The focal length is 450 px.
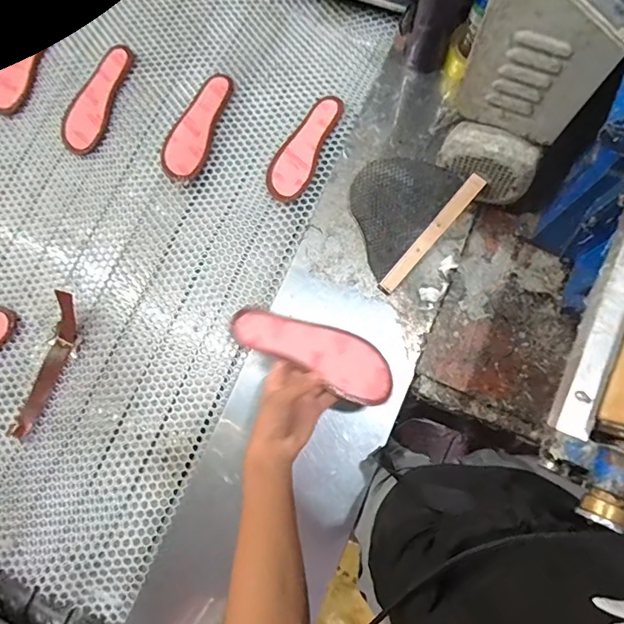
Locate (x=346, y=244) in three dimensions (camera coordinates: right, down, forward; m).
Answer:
(0.058, -0.112, 0.749)

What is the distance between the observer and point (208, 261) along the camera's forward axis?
776 millimetres

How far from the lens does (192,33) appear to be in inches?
34.56

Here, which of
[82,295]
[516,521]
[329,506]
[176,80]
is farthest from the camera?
[176,80]

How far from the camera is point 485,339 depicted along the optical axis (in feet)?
2.255

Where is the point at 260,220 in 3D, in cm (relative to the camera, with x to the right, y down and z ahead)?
(-8.9, -15.9, 78.8)

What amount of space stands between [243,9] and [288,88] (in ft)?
0.648

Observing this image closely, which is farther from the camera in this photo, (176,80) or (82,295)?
(176,80)

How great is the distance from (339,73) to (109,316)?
62.4 cm

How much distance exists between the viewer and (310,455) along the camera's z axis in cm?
68.3

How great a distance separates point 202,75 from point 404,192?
0.460 metres

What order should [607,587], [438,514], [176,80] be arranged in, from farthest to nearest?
[176,80] > [438,514] > [607,587]

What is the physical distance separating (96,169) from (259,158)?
0.298m

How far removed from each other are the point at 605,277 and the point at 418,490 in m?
0.300

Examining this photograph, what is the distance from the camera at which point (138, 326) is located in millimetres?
779

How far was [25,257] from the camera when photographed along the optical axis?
0.798 metres

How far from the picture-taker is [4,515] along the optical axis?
709 mm

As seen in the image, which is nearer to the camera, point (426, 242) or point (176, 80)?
point (426, 242)

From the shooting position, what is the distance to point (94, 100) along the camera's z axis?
848 mm

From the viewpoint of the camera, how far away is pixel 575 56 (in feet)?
1.502

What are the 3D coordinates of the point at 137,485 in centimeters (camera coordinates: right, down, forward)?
(-27.8, 27.6, 71.8)

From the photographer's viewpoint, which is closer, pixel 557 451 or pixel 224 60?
pixel 557 451

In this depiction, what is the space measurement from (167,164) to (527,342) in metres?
0.674
